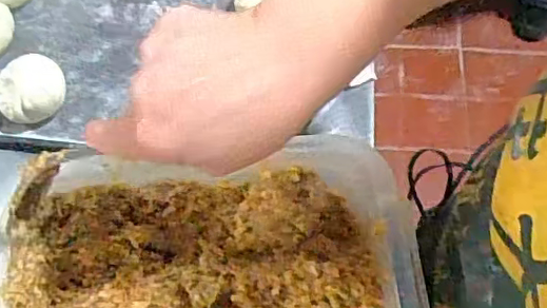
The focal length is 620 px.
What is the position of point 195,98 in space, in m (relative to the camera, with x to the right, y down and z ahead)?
(-0.038, -0.027, 0.298)

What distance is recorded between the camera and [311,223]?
0.422 m

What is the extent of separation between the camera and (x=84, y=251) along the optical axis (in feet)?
1.390

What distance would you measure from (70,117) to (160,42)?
13.60 inches

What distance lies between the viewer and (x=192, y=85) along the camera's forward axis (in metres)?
0.298

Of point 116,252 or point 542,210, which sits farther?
point 116,252

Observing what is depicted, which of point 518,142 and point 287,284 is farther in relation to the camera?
point 287,284

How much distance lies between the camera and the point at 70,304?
42.4 centimetres

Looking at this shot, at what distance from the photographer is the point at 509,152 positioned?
291mm

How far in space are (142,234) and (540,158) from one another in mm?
273

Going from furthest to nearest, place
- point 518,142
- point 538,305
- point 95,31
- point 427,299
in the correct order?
point 95,31, point 427,299, point 518,142, point 538,305

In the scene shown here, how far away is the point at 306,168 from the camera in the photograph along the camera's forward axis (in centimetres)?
43.7

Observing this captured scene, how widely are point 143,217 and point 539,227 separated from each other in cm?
27.5

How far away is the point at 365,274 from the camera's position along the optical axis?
41.8 centimetres

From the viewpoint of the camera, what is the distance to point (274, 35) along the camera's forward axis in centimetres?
30.3

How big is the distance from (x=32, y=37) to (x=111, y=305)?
0.371 m

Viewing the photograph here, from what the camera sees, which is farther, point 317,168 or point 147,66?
point 317,168

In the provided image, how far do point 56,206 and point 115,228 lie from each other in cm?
4.6

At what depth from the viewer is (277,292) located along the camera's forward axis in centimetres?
41.7

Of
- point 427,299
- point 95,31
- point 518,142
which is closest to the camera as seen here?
point 518,142

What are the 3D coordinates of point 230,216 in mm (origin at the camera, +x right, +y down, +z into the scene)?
(-32, 46, 455)

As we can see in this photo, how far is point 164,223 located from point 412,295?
17.8 cm

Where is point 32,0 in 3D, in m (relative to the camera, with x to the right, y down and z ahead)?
(-0.268, -0.170, 0.673)
